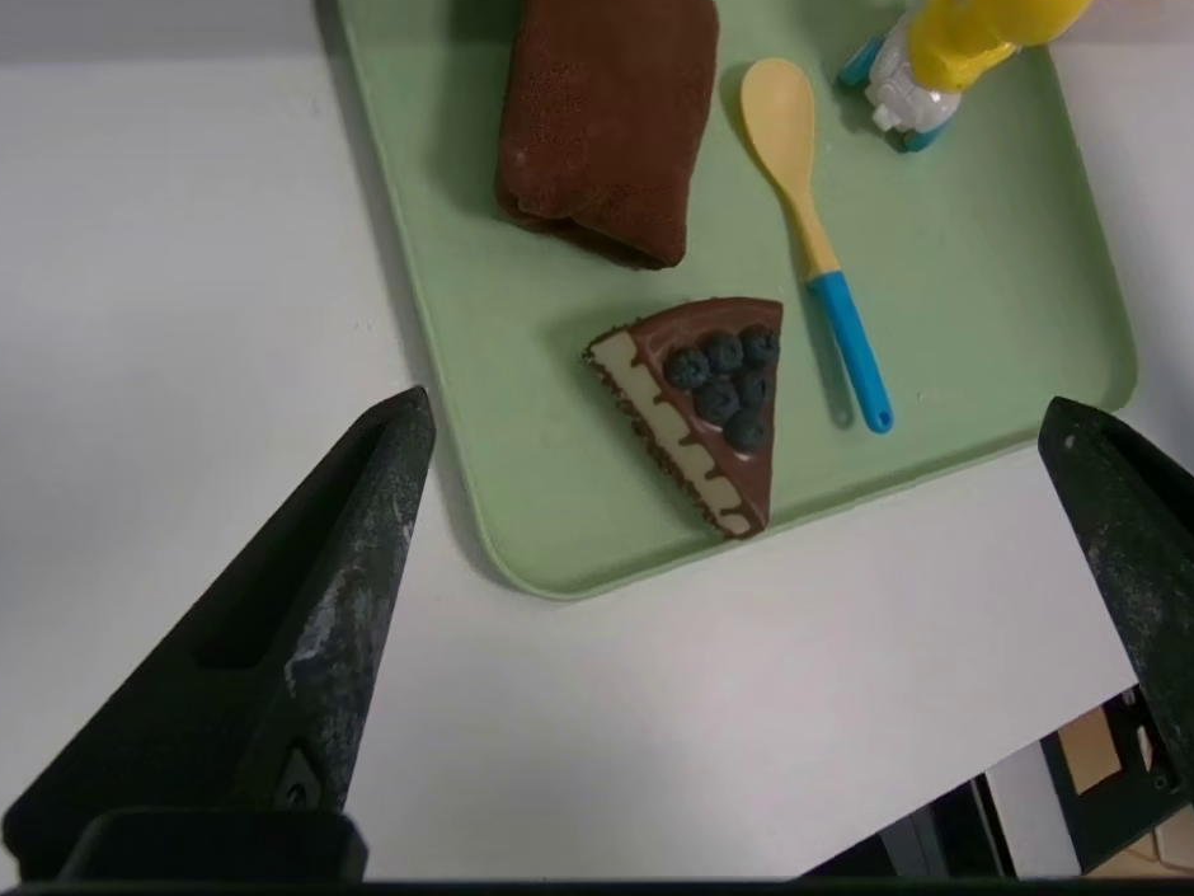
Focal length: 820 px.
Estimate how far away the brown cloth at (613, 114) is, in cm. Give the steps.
True size ~ 7.7 cm
Endpoints: (506, 98), (703, 129)
Size in the image = sqrt((703 - 506)**2 + (129 - 98)**2) = 199 px
Distance = focal length * true size / size in the image = 820 * 7.7 / 199 = 31.7 cm
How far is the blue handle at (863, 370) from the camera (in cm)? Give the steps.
True size ~ 7.6 cm
Endpoints: (823, 274), (889, 430)
Size in the image = sqrt((889 - 823)**2 + (430 - 274)**2) = 169 px
Distance = focal length * true size / size in the image = 820 * 7.6 / 169 = 36.9 cm
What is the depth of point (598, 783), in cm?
31.1
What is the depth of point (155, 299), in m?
0.273
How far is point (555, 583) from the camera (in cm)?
31.3
